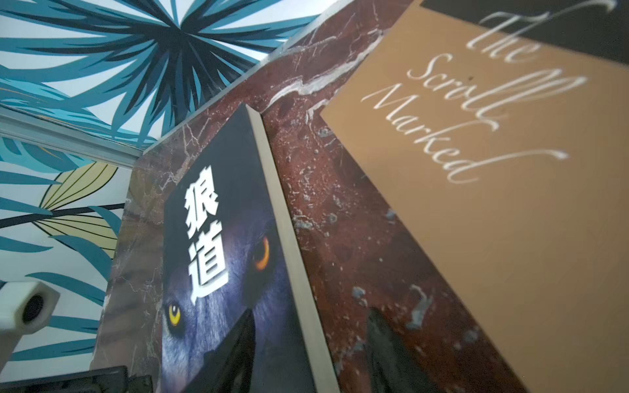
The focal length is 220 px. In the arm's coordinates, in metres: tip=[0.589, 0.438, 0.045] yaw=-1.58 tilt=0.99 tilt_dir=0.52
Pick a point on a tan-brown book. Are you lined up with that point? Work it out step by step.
Tan-brown book: at (493, 171)
Going straight down, the gripper lands at: (333, 314)
Gap right in the image: about 0.072 m
Gap up in the image: about 0.044 m
Image right, in the arm's axes = (cos(yaw), sin(yaw)) = (cos(-1.58), sin(-1.58)) = (-0.009, -1.000)
Image up, in the arm's axes = (-sin(yaw), cos(yaw)) = (1.000, -0.009)
Move = gap right * image right + gap up * image up = 0.072 * (-0.009, -1.000) + 0.044 * (1.000, -0.009) = (0.043, -0.072) m
New position = tip + move = (0.589, 0.438) + (0.043, -0.072) = (0.632, 0.366) m
Distance to move = sqrt(0.043^2 + (-0.072)^2) = 0.084 m
Lined up (within 0.02 m)? 0.084 >= 0.02, so no
